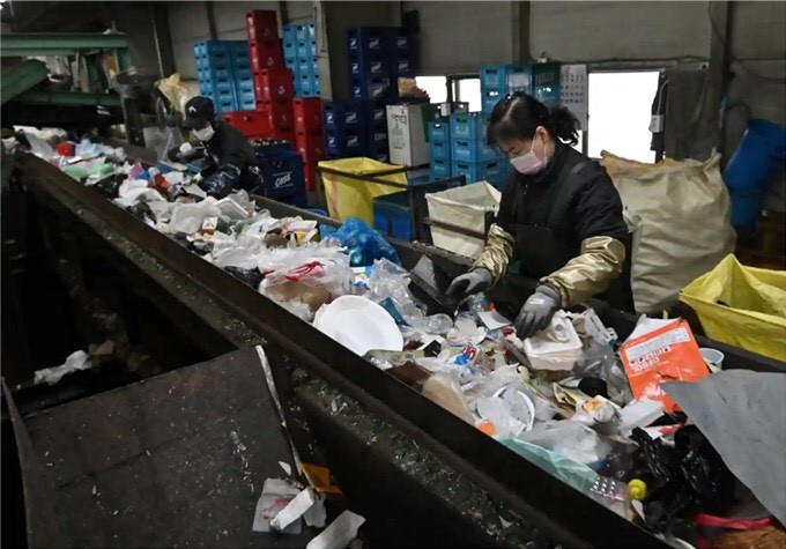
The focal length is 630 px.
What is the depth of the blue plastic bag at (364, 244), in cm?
250.8
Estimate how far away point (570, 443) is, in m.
1.253
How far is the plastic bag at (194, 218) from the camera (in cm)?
309.4
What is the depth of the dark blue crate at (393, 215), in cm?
428.5
